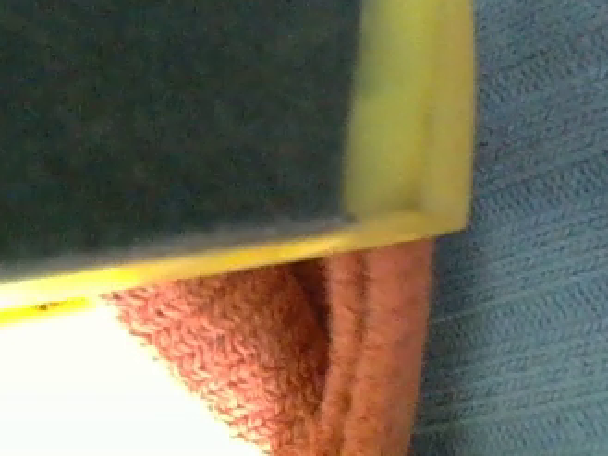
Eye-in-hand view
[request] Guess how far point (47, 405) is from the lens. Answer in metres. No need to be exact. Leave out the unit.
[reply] 0.15
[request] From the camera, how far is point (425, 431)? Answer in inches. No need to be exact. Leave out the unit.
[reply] 4
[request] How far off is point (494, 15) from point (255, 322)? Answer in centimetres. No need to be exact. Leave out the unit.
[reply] 5
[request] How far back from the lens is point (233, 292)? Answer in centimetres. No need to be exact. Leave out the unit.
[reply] 8
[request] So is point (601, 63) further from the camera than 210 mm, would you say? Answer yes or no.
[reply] no
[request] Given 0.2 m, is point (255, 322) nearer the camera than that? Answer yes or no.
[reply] yes
